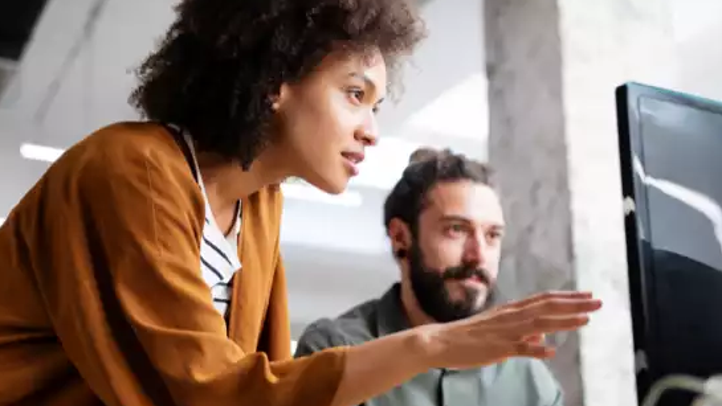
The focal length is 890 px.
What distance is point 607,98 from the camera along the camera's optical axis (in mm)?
1678

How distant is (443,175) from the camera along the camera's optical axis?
1.49 metres

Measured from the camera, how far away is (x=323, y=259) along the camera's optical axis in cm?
452

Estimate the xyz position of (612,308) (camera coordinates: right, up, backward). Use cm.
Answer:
(44, -19, -156)

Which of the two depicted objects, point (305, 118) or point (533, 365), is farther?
point (533, 365)

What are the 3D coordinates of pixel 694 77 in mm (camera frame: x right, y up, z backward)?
(1023, 386, -2733)

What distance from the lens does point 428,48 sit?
2.52 metres

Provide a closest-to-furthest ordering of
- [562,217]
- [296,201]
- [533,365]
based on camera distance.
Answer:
[533,365] → [562,217] → [296,201]

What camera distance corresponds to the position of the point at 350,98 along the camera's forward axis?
89 centimetres

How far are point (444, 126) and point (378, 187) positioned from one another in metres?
0.88

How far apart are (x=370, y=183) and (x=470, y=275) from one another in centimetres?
263

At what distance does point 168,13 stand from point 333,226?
215cm

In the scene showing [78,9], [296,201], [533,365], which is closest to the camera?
[533,365]

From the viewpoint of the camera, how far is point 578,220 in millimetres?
1574

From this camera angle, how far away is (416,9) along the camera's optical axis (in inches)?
40.3

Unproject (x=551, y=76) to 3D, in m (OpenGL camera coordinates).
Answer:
(0.36, 0.24, -1.68)

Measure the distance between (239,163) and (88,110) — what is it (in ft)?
7.46

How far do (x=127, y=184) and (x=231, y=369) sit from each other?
187 millimetres

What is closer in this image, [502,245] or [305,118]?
[305,118]

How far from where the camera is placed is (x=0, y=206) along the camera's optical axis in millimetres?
3463

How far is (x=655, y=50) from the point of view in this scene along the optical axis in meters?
1.77

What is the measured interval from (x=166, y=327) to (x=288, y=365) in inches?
4.1
